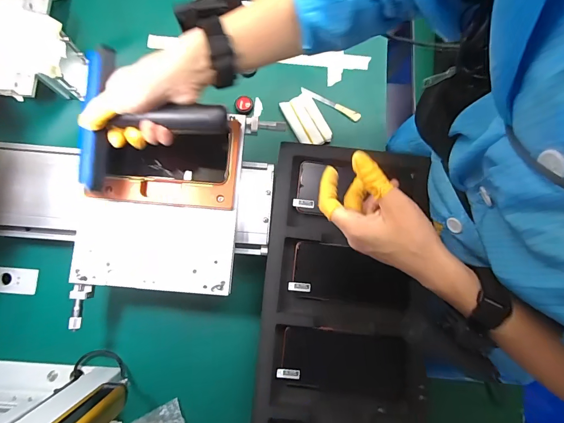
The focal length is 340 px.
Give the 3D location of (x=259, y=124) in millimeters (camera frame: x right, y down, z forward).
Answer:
(-30, -119, 460)

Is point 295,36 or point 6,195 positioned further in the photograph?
point 6,195

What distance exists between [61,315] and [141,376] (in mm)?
153

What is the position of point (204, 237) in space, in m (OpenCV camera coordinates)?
(-0.100, 0.033, 0.436)

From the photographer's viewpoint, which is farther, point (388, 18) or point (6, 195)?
point (6, 195)

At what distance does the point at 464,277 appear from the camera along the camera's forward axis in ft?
0.94

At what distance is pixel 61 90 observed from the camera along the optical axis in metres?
0.51

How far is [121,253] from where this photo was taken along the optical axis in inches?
16.80

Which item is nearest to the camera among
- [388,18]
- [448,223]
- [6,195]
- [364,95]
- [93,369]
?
[388,18]

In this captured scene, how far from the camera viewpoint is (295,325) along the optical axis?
1.473 feet

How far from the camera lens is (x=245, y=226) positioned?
0.47 metres

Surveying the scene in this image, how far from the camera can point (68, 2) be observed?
1.831 ft

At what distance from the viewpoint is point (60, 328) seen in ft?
1.68

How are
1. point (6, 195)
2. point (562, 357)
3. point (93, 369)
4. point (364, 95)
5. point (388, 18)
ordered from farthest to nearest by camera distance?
1. point (364, 95)
2. point (93, 369)
3. point (6, 195)
4. point (388, 18)
5. point (562, 357)

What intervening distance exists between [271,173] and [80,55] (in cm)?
36.5

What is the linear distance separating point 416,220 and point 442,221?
0.15 meters

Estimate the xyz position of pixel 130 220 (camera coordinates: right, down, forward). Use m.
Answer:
(-0.193, 0.011, 0.429)

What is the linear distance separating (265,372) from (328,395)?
0.09 m

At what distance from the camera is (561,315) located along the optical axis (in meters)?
0.22

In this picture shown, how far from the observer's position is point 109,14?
0.59 m

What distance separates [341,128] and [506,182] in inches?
13.95

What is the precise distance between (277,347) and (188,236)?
186 mm

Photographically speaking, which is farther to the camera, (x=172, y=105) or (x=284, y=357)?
(x=284, y=357)
